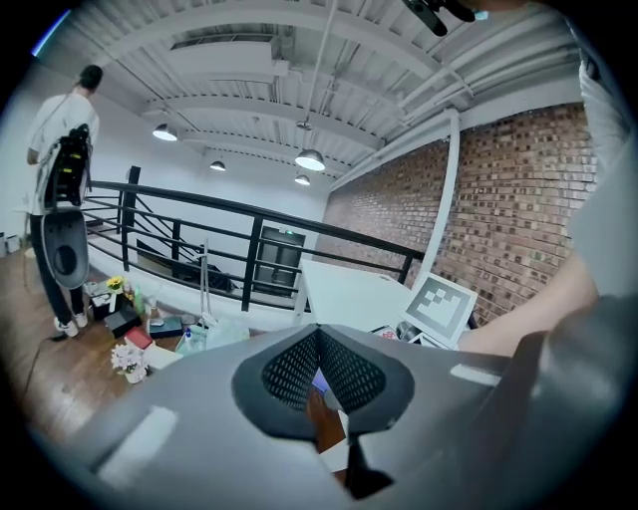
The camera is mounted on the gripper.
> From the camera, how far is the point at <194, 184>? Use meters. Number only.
4.65
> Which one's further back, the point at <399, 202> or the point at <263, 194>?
point at <263, 194>
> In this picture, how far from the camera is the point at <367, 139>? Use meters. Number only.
2.47
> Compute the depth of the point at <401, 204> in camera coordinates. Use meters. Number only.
1.87
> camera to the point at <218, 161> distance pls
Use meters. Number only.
3.98
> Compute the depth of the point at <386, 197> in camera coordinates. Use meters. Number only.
2.25
